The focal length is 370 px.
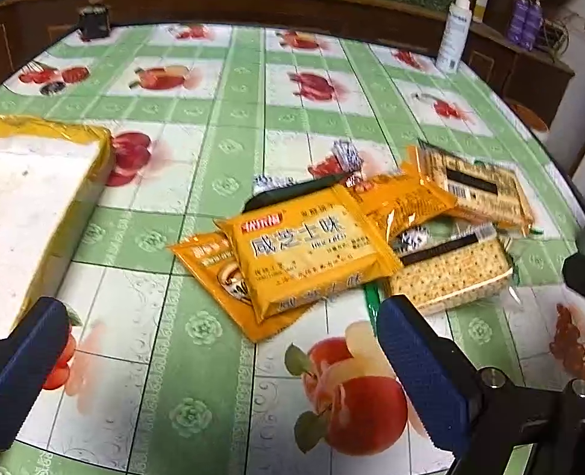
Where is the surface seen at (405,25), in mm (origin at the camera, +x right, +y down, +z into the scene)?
(466, -772, 1200)

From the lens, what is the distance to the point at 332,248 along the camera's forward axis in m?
0.230

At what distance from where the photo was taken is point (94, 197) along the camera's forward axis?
0.262 m

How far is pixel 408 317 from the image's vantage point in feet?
0.340

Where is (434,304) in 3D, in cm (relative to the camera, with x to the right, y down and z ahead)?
(9.3, 4.5, 22.8)

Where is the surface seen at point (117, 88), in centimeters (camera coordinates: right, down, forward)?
(-21.8, -18.8, 40.6)

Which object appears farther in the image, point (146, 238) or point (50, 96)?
point (50, 96)

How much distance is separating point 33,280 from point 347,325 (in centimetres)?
19.8

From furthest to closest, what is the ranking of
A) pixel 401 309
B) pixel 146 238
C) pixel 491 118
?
pixel 491 118, pixel 146 238, pixel 401 309

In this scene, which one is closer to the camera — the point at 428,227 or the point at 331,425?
the point at 331,425

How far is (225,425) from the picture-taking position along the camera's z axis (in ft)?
0.605

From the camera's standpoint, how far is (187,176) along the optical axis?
31.4 cm

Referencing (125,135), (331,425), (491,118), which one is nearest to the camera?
(331,425)

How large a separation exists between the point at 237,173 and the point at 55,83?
317mm

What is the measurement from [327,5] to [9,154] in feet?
3.955

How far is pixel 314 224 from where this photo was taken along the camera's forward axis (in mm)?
241

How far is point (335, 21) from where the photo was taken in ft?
3.874

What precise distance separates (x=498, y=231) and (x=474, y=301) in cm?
8.0

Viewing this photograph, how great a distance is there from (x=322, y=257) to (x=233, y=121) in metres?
0.228

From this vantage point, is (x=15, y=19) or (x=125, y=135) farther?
(x=15, y=19)

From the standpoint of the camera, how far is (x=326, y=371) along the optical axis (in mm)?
218

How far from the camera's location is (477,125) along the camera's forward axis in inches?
19.37

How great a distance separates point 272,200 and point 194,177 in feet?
0.334
